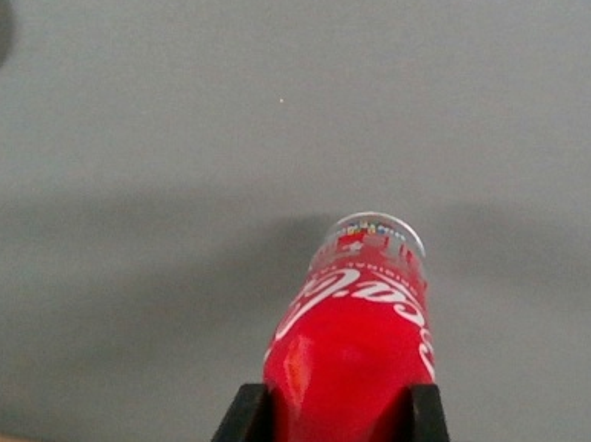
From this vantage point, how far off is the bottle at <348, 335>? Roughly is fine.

15 centimetres

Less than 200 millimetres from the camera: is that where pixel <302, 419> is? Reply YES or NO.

YES

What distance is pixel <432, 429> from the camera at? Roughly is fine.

12 centimetres

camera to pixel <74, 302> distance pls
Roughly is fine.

41 centimetres

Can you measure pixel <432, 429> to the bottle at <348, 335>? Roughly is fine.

4 centimetres

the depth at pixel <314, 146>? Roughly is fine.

37 centimetres

